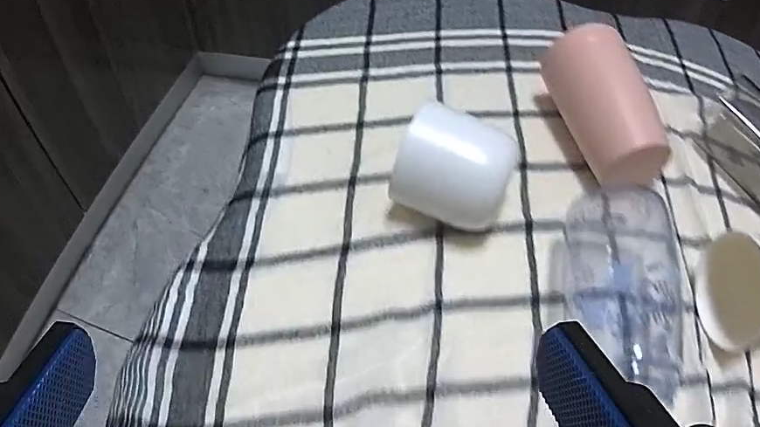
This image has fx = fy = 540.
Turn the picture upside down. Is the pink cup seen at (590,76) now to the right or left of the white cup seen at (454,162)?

left

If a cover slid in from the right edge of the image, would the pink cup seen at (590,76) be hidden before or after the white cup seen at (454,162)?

before

